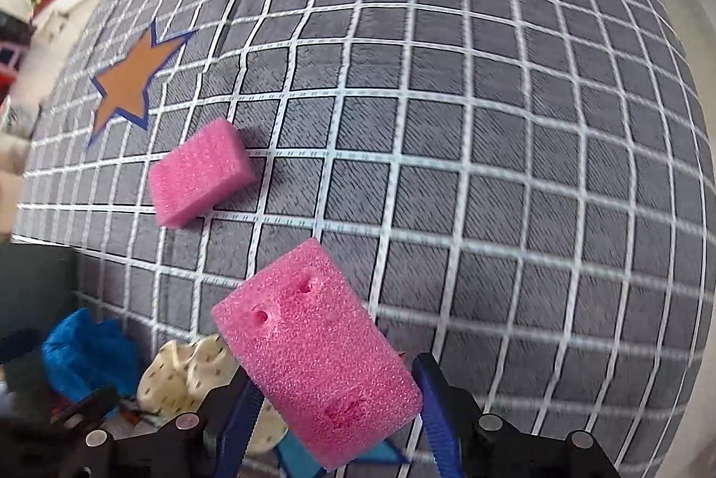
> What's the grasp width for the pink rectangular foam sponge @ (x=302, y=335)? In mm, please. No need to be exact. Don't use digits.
forty-four millimetres
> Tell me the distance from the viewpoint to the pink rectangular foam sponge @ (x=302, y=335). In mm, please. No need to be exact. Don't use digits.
one hundred three millimetres
